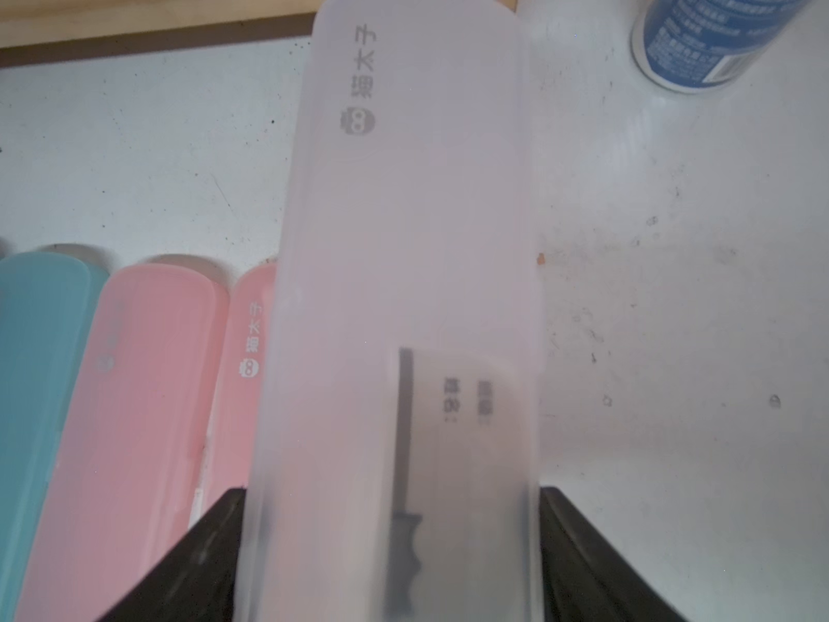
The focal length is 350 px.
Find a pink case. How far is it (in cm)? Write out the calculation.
Pixel: (115, 517)
Edge pixels: (62, 434), (199, 470)
Apparent size = √((199 − 62)² + (470 − 434)²) = 142 px
Physical size ≈ 8.4 cm
Distance = focal length × physical size / apparent size = 350 × 8.4 / 142 = 20.7 cm
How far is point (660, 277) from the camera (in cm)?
18.8
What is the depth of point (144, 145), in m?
0.243
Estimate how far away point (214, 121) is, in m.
0.240
